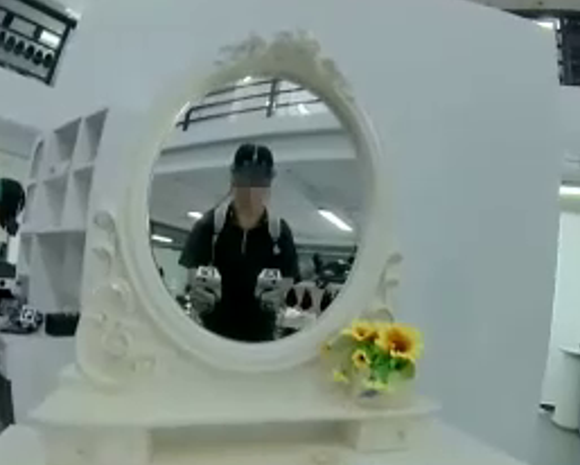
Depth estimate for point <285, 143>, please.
Close to 79.1 centimetres.

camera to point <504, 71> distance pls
The camera is 94.6 centimetres from point <504, 71>.

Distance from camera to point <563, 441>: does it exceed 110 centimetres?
Yes

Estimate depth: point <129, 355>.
Its depth is about 58.0 centimetres.

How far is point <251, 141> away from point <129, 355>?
49.9 centimetres or so.

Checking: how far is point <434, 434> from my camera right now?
Maybe 62.8 centimetres.

